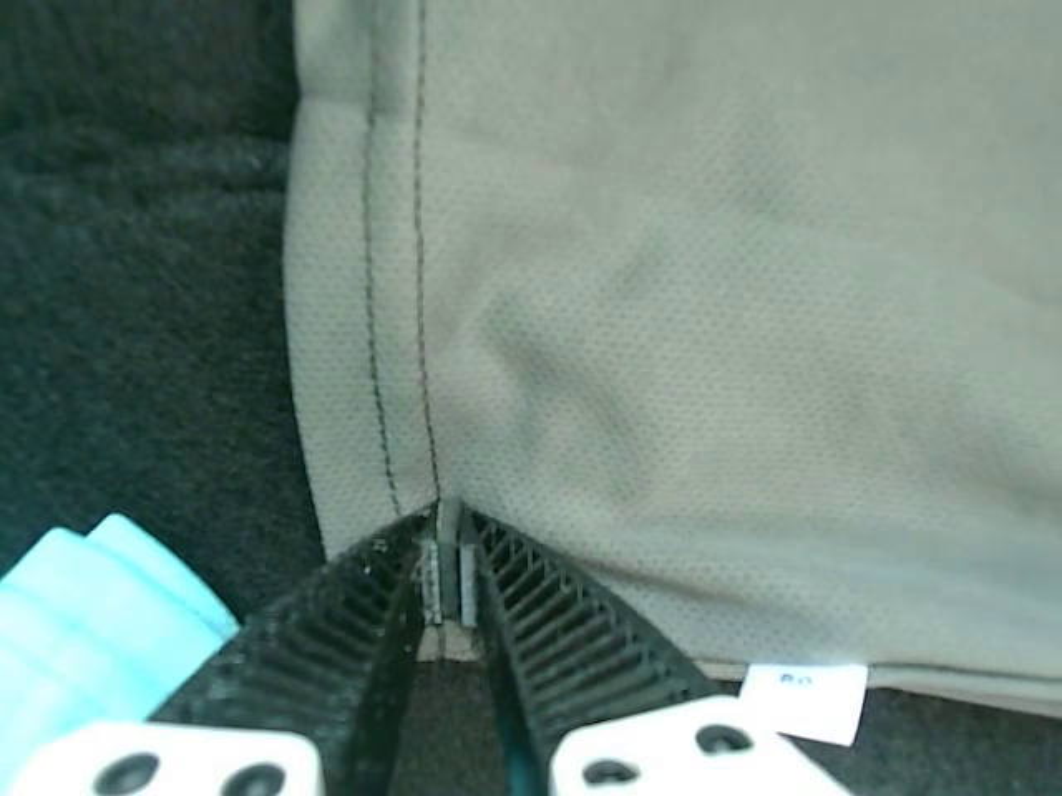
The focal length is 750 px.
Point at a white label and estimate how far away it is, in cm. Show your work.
Position in the image: (800, 698)
Opposite edges: (742, 685), (861, 707)
Size in pixels = √((861 − 742)² + (707 − 685)²) = 121 px
Physical size ≈ 2.4 cm
Distance = focal length × physical size ÷ size in pixels = 750 × 2.4 ÷ 121 = 14.9 cm
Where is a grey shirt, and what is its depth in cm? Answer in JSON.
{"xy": [697, 299], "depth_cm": 14.3}
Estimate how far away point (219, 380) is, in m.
0.136
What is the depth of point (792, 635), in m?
0.154
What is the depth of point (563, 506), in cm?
14.5
